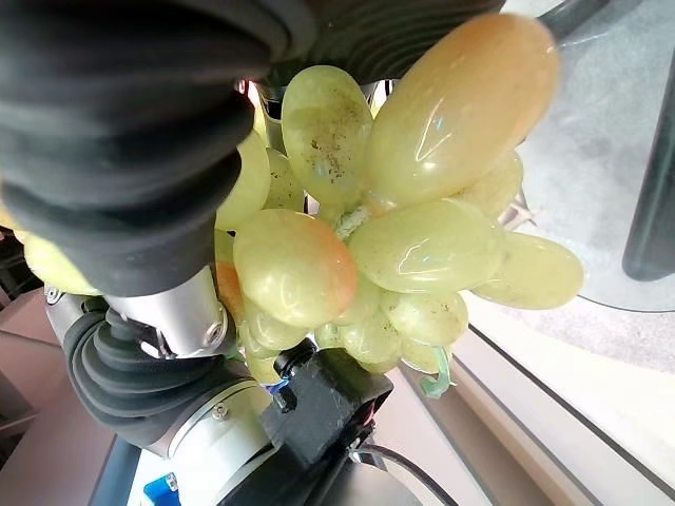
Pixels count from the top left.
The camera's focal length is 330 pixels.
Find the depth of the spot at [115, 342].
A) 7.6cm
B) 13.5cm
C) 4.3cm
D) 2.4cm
B
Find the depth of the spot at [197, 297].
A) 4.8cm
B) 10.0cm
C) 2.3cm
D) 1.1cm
B
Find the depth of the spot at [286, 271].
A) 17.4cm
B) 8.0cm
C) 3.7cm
B
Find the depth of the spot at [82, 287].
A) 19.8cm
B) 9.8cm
B
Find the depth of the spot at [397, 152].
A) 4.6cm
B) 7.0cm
B
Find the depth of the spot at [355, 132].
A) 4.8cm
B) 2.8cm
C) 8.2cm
C
